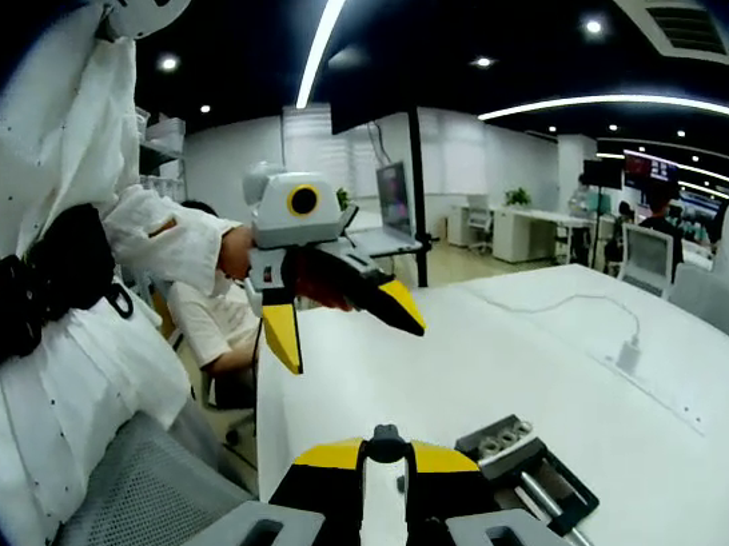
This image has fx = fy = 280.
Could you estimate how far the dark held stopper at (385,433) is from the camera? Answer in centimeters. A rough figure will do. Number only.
11
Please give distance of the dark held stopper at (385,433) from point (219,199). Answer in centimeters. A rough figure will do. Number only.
474
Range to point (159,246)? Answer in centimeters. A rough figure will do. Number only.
27
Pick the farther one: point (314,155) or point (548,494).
point (314,155)
